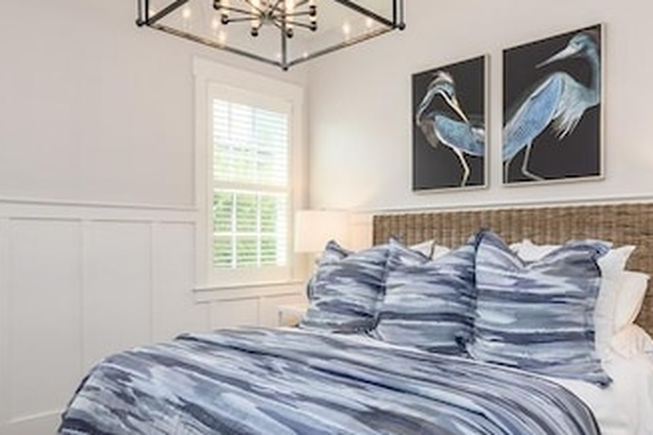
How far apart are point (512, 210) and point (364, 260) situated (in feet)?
3.02

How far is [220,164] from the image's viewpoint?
3984 millimetres

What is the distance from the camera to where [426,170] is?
361cm

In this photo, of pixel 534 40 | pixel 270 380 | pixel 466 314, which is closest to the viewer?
pixel 270 380

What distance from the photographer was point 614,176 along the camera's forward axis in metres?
2.77

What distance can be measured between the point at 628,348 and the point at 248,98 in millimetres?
3046

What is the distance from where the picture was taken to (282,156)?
4357 millimetres

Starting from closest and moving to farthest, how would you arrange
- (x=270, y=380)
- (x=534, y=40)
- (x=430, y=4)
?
1. (x=270, y=380)
2. (x=534, y=40)
3. (x=430, y=4)

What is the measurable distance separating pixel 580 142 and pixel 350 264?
1.42 meters

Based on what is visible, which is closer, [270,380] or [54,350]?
[270,380]

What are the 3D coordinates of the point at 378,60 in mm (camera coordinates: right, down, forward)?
(397, -1131, 3983)

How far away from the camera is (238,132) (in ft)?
13.4

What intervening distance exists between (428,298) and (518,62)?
1.57 metres

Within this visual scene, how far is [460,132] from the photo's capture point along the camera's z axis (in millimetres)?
3421

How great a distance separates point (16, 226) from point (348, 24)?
2189mm

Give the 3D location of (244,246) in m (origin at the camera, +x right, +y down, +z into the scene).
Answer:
(-0.60, 0.23, 4.09)

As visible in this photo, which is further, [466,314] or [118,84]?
[118,84]

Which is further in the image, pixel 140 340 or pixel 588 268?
pixel 140 340

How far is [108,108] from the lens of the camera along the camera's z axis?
3470mm

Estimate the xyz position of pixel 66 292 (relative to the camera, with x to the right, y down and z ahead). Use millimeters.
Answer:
(-1520, 453, 3279)

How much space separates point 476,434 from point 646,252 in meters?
1.73

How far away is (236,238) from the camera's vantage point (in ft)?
13.3

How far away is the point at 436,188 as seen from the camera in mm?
3550
